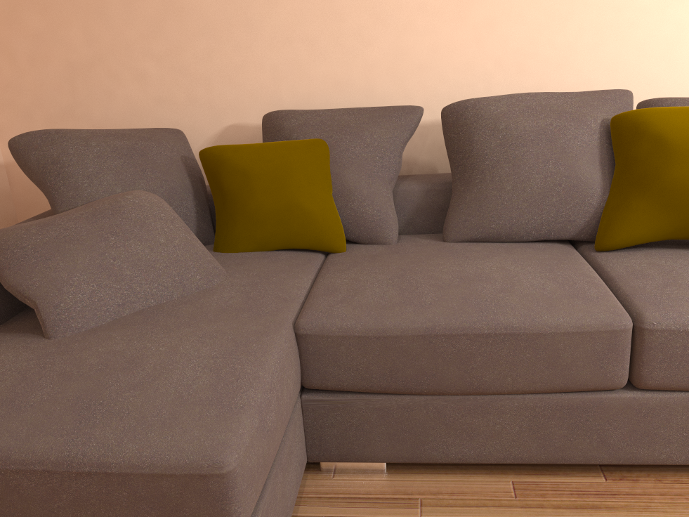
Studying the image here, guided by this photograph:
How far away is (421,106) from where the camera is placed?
3.05 m

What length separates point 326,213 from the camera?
8.34 ft

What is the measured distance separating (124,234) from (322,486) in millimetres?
1046

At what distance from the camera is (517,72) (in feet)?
9.66

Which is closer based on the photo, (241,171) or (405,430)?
(405,430)

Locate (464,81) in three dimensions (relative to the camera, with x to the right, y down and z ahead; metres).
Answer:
(0.58, -0.85, 2.99)

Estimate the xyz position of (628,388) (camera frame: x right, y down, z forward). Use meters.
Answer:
(0.86, 0.39, 1.87)

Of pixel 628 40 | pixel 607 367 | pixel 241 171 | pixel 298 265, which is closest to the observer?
pixel 607 367

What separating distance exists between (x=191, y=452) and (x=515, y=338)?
0.97 m

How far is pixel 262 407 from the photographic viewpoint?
1.52 meters

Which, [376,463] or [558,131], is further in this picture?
[558,131]

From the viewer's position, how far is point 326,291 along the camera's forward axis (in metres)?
2.11

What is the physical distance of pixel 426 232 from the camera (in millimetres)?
2767

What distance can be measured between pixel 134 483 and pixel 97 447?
0.37ft

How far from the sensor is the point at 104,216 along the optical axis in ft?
6.91

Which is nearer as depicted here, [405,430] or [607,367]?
[607,367]

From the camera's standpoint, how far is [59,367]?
5.36 ft

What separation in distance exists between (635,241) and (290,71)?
178 cm

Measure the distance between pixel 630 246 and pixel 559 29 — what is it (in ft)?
3.79

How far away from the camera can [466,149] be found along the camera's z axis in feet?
8.31

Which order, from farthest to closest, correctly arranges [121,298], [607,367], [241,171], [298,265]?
[241,171] → [298,265] → [121,298] → [607,367]

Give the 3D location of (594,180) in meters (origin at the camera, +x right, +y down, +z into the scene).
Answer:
(0.95, -0.30, 2.35)

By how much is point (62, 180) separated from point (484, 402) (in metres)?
1.77
